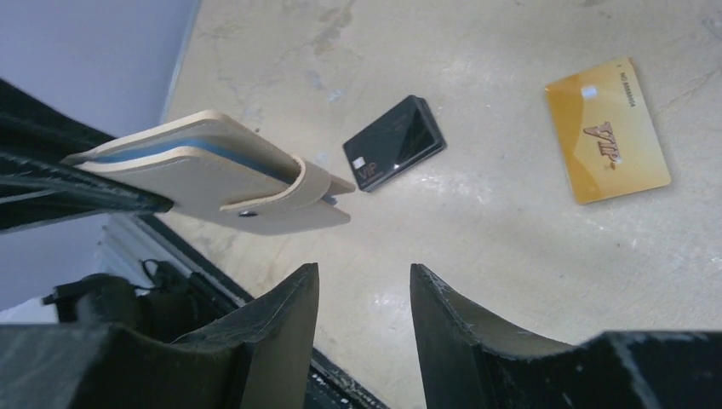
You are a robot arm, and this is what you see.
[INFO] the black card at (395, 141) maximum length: 3.6 inches
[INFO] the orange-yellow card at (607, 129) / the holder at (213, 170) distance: 9.9 inches
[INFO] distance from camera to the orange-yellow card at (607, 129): 9.8 inches
